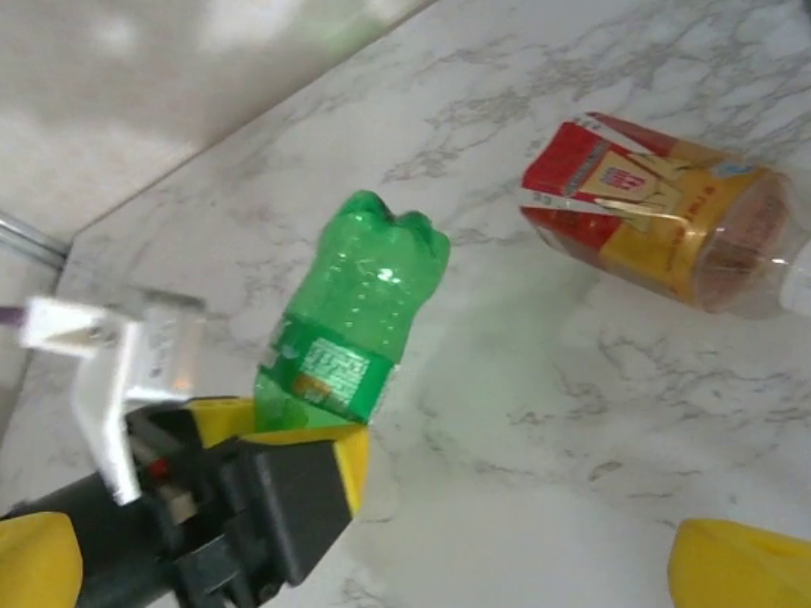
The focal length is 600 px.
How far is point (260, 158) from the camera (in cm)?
57.1
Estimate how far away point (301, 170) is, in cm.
51.4
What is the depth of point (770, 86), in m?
0.277
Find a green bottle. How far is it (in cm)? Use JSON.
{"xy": [348, 320], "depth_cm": 25.5}
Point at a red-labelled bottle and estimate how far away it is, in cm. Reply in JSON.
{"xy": [654, 213], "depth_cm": 22.5}
